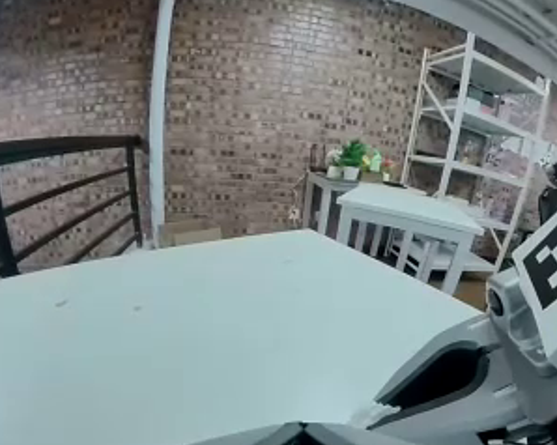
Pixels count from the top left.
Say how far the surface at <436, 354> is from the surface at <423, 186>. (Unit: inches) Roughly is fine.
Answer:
~112 inches
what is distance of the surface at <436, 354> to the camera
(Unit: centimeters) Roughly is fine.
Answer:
~16 centimeters
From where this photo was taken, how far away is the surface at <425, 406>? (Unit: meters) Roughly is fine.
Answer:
~0.13 meters
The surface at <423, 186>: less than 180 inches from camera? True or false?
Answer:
true
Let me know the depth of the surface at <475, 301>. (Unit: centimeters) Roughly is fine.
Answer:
~201 centimeters
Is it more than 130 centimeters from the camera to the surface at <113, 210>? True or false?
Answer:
true
